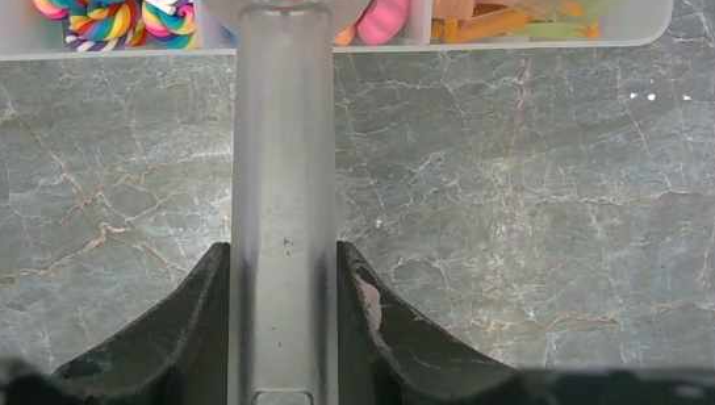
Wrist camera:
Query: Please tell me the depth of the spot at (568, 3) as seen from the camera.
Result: It's about 21.0 cm away.
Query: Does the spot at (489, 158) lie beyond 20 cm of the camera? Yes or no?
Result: yes
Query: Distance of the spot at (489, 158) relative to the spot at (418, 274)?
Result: 5.9 cm
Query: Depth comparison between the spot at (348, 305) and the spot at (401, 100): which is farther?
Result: The spot at (401, 100) lies farther out.
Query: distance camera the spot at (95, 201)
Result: Depth: 24.6 cm.
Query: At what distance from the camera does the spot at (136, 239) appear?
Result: The camera is 25.2 cm from the spot at (136, 239).
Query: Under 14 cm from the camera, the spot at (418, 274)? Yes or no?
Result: no
